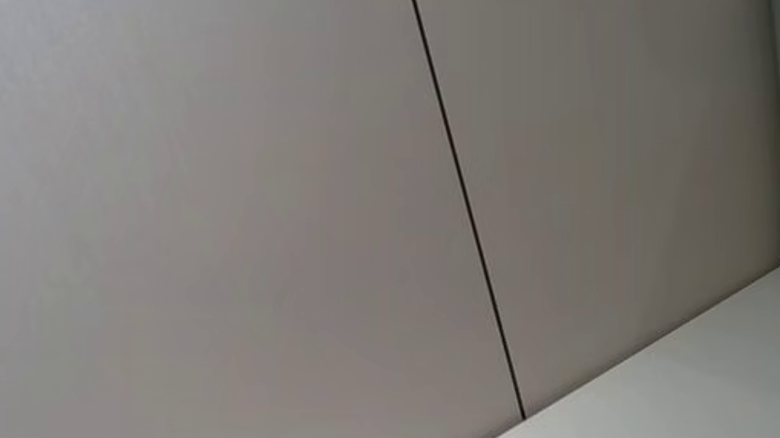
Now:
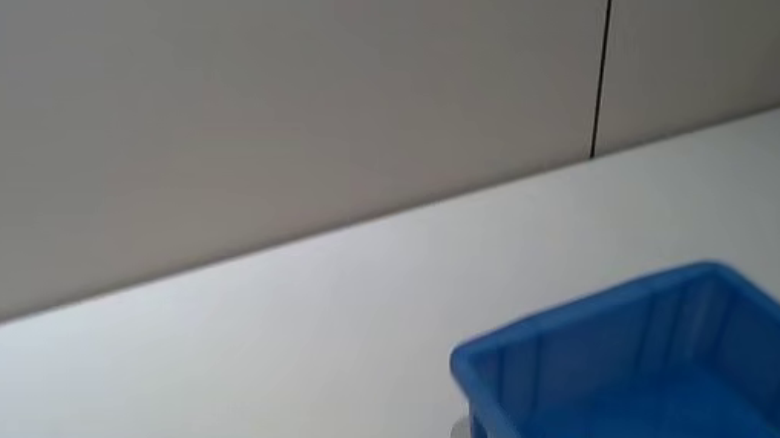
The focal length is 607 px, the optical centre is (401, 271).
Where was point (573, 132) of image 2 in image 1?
[500, 399]
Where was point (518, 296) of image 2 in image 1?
out of view
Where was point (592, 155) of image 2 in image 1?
[524, 416]
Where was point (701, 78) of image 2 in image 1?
[603, 317]
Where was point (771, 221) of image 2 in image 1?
out of view
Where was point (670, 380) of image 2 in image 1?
out of view
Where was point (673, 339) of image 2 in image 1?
out of view
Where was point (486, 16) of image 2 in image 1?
[376, 328]
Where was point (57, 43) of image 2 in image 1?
out of view
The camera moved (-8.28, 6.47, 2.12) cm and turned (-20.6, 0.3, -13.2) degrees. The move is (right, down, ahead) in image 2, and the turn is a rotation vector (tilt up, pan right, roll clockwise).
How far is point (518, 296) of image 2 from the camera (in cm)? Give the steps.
Same point in image 1: out of view, so can't triangulate
Depth ≈ 44.9 cm
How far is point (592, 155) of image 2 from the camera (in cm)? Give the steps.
Same point in image 1: (524, 416)
Lens distortion: small
With the camera's turn undone = (524, 416) rotated by (20.6, -0.3, 13.2) degrees = (507, 220)
Disparity in x = 507 - 592 = -85 px
Pixels from centre = 507 - 401 = 106 px
Depth = (focal length * move right - pixels from centre * move ahead) / disparity = (607 * (-8.28) - 106 * 2.12) / (-85) = (-5025.96 - 224.72) / (-85) = -5250.68 / (-85) = 61.8 cm
